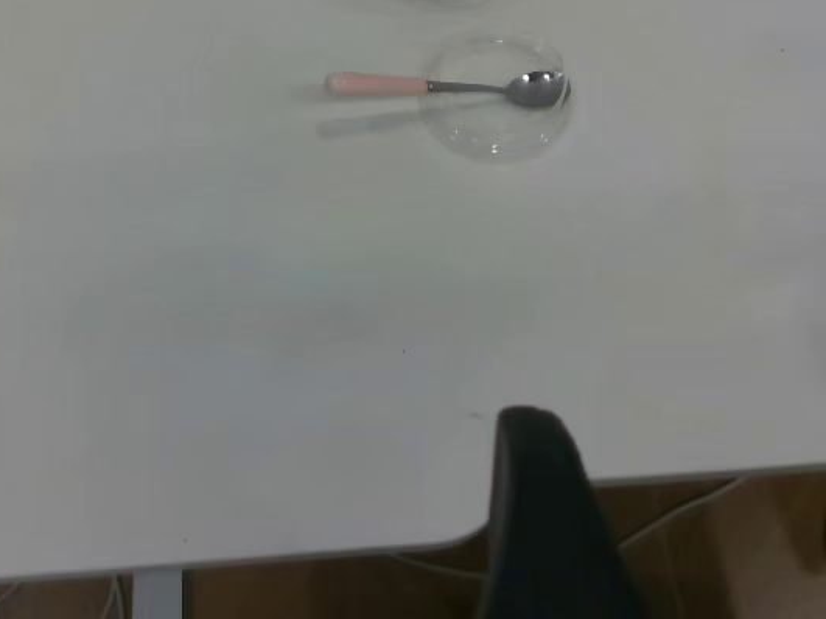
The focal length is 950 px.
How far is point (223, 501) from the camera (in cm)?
46.2
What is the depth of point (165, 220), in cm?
52.9
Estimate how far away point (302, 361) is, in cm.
49.3
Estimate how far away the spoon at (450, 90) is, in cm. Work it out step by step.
Actual span ≈ 13.6 cm
Edges: (332, 92), (563, 89)
Span in pixels = √((563 - 332)² + (92 - 89)²) = 231 px
Depth = focal length × actual span / span in pixels = 950 × 13.6 / 231 = 55.9 cm
